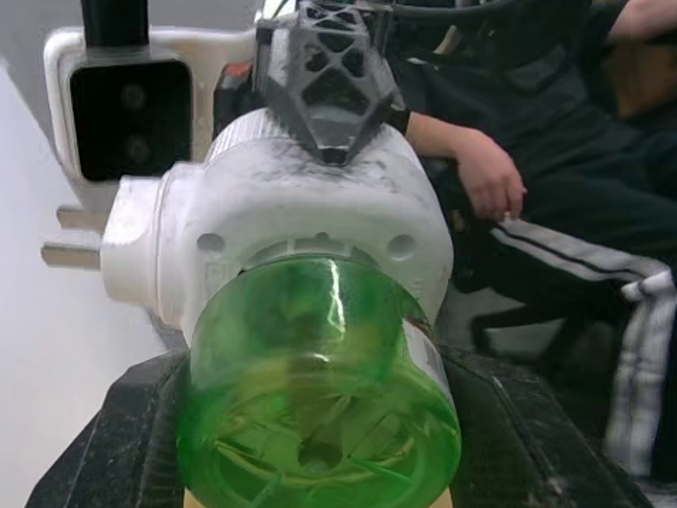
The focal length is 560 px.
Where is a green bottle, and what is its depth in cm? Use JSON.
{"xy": [317, 427], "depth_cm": 8.2}
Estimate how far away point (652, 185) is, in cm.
90.2
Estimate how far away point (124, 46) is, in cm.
17.2
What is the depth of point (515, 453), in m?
0.067
